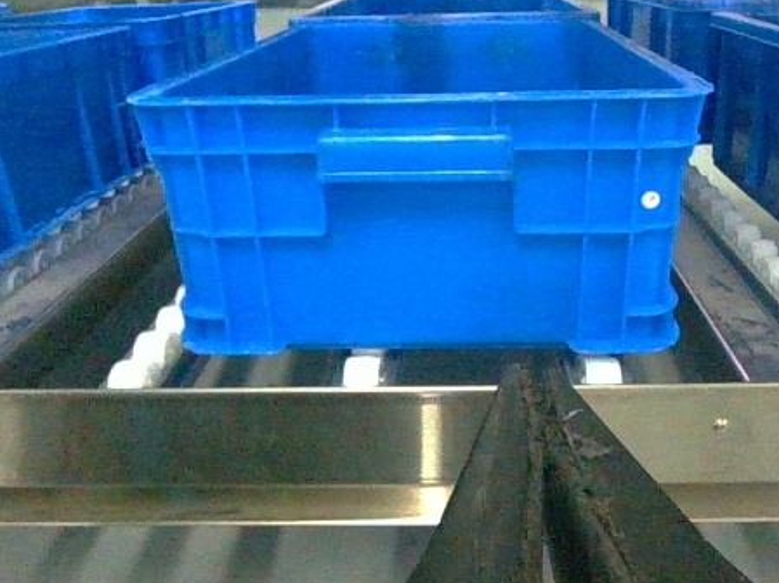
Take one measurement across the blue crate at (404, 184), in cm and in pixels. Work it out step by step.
True span ≈ 28.7 cm
Opposite edges: (165, 184), (679, 184)
Span in the image = 679 - 165 = 514 px
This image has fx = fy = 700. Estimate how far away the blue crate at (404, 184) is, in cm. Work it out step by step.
Depth = focal length · true span / span in the image = 700 · 28.7 / 514 = 39.1 cm
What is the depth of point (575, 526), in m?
0.075
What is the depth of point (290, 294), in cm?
41.9
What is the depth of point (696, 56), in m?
0.812
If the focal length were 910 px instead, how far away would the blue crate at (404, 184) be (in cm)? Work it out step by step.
Depth = focal length · true span / span in the image = 910 · 28.7 / 514 = 50.8 cm
